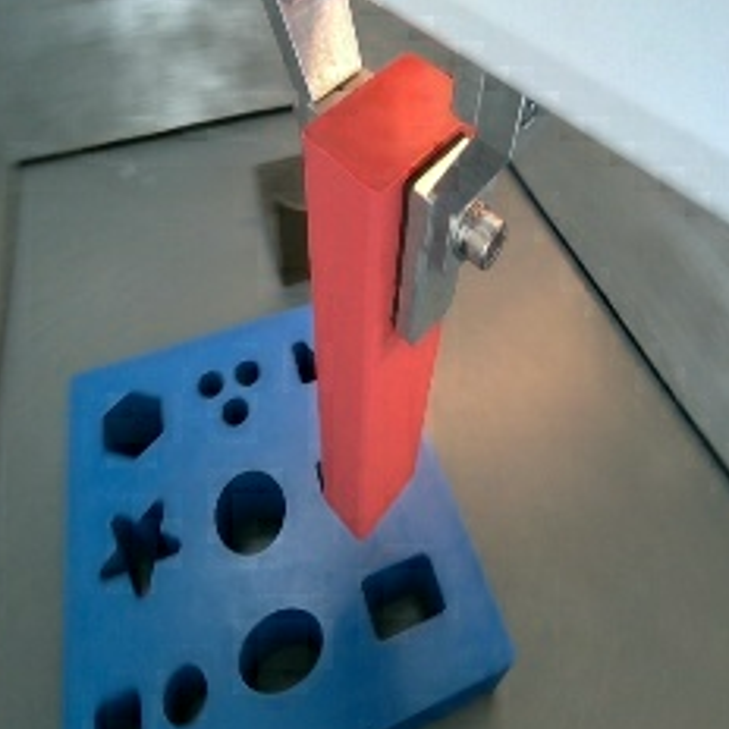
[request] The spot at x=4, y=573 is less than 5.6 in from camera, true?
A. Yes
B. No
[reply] B
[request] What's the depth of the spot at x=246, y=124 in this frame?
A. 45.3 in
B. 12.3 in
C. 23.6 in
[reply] C
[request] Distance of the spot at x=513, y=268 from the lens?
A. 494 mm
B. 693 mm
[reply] A
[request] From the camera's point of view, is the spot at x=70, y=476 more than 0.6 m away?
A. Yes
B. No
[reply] B
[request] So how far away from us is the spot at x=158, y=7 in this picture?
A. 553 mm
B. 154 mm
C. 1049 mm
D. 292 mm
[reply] A
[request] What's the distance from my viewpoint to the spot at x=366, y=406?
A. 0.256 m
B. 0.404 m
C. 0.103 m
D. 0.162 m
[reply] D
